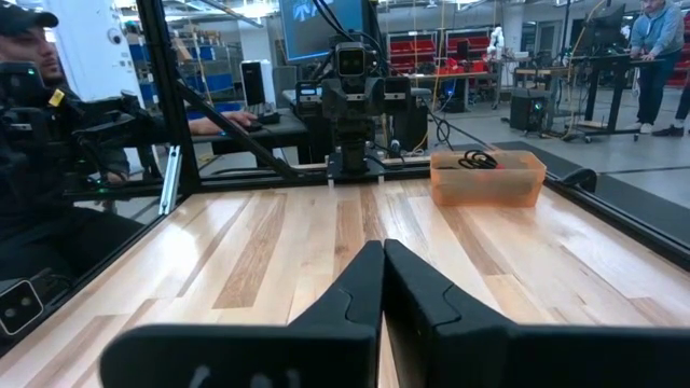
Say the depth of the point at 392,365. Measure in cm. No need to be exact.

It's 30 cm away.

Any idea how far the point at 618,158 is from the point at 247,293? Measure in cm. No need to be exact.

About 401 cm.

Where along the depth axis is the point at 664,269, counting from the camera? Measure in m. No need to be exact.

The depth is 0.40 m.

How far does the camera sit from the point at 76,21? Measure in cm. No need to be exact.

I'd estimate 273 cm.

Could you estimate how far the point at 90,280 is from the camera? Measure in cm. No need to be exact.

About 46 cm.

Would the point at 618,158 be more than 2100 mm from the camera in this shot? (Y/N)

Y

